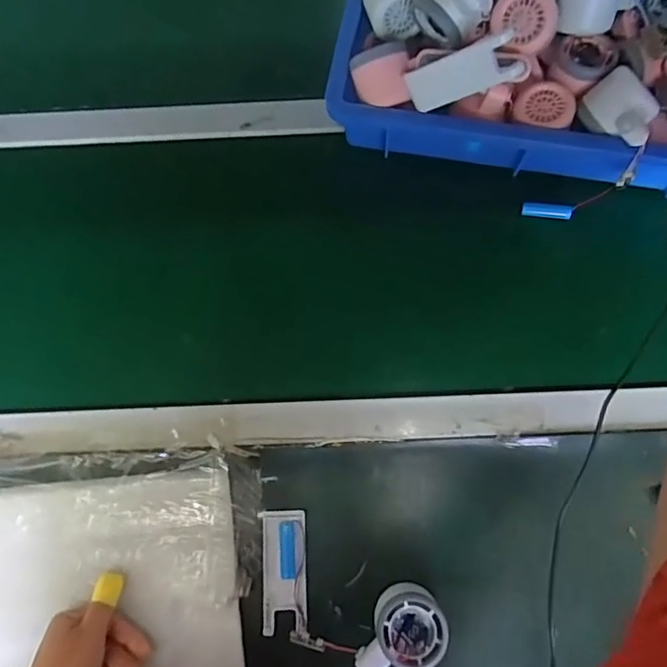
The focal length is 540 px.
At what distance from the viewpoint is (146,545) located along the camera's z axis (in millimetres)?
499

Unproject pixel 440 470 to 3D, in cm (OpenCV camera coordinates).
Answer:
(10.3, 13.2, 51.9)

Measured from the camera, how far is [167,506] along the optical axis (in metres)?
0.507

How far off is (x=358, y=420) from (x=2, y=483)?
0.349 metres

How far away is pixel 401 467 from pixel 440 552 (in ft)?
0.280

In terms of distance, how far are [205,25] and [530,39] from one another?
0.555 m

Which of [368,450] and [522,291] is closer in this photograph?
[368,450]

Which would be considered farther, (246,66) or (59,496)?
(246,66)

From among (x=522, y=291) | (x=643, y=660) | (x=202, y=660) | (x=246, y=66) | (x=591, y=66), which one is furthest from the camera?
(x=246, y=66)

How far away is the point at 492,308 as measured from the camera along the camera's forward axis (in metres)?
0.617

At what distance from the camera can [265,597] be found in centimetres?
49.3

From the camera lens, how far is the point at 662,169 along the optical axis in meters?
0.507

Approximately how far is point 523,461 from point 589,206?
0.266 meters

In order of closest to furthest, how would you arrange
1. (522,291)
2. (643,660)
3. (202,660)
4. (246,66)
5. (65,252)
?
(643,660)
(202,660)
(522,291)
(246,66)
(65,252)

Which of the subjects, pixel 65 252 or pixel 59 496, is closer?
pixel 59 496

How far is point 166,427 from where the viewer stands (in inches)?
20.83

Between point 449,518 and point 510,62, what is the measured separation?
1.371 feet

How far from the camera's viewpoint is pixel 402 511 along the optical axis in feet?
1.687

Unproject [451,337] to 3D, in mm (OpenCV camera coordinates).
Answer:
(142, 5, 646)

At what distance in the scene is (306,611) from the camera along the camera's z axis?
1.606ft

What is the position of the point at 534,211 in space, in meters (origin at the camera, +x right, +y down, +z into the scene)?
(0.213, -0.129, 0.568)

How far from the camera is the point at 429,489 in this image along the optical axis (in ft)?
1.695

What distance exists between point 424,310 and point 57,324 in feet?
2.892
